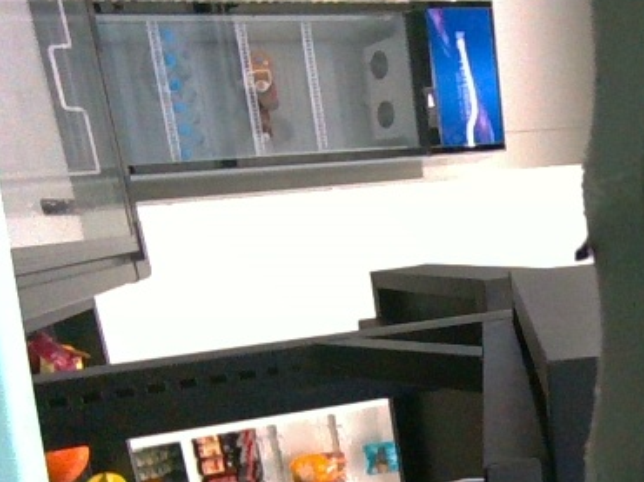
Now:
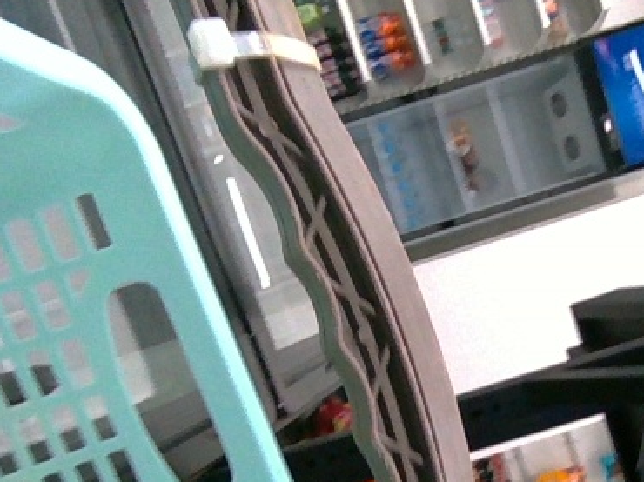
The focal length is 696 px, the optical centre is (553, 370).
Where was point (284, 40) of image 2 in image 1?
out of view
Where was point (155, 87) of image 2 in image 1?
out of view
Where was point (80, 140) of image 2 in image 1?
out of view
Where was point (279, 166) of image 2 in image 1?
moved
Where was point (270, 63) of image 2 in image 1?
out of view
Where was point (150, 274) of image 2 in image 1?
out of view
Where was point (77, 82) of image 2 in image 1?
out of view
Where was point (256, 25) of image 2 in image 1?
out of view
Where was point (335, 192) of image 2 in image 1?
moved
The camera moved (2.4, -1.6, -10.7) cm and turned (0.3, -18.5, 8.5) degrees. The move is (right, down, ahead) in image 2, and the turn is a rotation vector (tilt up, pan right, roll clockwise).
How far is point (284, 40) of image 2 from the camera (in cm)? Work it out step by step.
Match in image 1: out of view, so can't triangulate
Estimated depth ≈ 13.9 cm
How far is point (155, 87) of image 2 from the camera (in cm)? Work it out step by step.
Match in image 1: out of view, so can't triangulate
Estimated depth ≈ 77.4 cm
